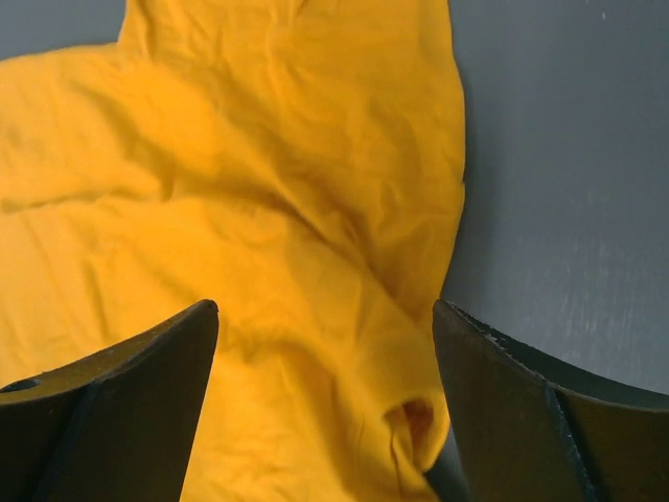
Operator: how far left-right is the cloth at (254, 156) relative to the hand
(Unit: centimeters)
Robot: Left: 3.7 cm
